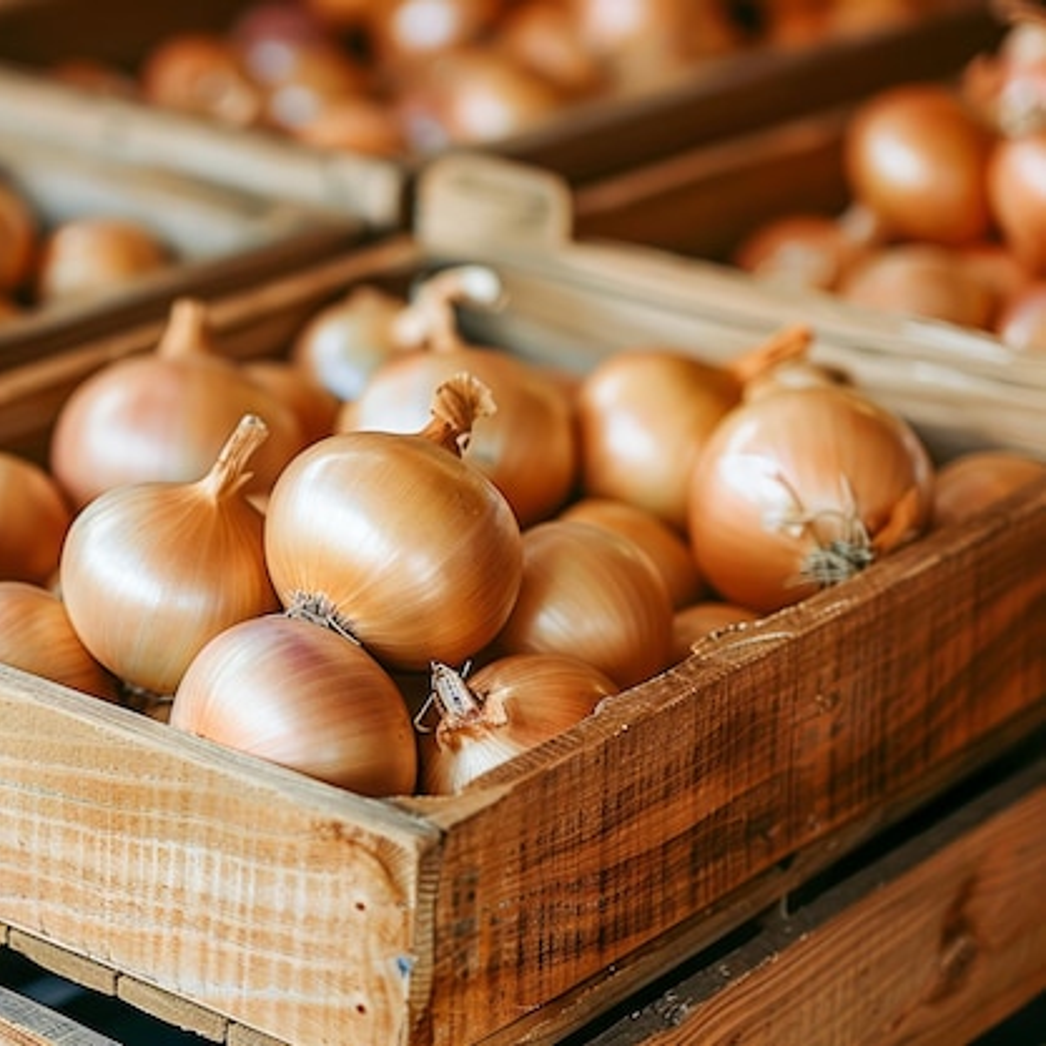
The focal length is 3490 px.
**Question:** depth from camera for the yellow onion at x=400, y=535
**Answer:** Somewhere near 108.0 cm.

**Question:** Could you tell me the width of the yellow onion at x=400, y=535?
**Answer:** That'd be about 7.8 cm.

